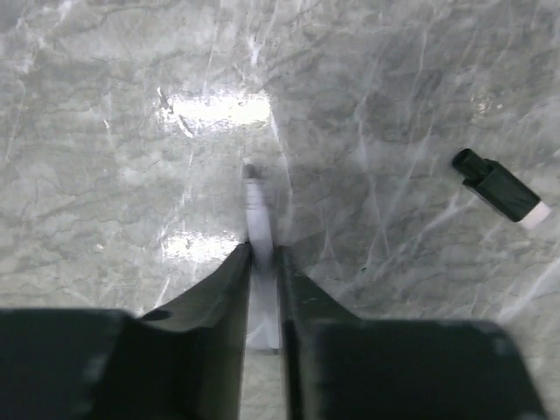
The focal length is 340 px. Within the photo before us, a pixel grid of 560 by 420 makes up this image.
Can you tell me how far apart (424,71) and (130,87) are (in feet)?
0.379

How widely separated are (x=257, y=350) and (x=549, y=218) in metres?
0.141

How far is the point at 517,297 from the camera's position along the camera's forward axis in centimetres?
15.1

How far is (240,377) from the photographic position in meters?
0.111

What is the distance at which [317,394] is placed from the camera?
0.032 m

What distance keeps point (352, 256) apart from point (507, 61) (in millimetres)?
96

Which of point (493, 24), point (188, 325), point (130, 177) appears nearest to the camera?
point (188, 325)

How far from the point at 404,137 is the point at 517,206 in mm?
50

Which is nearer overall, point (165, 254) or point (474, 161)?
point (474, 161)

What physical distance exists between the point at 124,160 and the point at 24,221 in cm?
5.9

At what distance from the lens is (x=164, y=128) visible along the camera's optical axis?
0.141 meters

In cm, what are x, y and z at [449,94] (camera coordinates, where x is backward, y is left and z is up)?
(-13.0, -6.5, 4.5)

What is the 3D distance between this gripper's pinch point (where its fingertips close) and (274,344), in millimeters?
49

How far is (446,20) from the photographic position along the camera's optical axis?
12.4 centimetres

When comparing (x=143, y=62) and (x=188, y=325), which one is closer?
(x=188, y=325)

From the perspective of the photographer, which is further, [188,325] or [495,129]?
[495,129]

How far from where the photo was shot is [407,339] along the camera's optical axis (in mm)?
32

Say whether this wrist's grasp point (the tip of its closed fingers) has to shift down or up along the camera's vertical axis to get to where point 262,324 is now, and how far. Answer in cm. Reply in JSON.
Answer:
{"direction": "down", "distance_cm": 3.5}

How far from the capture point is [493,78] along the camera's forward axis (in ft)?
0.420

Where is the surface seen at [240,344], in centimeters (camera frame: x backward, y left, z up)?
(-10.8, 1.2, -4.2)

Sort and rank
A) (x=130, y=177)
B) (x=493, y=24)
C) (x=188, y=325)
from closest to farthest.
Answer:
1. (x=188, y=325)
2. (x=493, y=24)
3. (x=130, y=177)

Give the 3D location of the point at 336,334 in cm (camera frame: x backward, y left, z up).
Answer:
(-3.2, -0.5, -1.2)

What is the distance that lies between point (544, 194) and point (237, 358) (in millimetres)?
136

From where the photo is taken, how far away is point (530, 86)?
12.8 cm

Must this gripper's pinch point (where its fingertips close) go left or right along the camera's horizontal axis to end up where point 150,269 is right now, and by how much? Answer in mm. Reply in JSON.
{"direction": "left", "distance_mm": 54}

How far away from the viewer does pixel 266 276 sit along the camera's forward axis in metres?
0.153

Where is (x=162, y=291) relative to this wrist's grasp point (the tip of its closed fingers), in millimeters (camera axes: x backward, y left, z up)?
(-13, 49, -20)
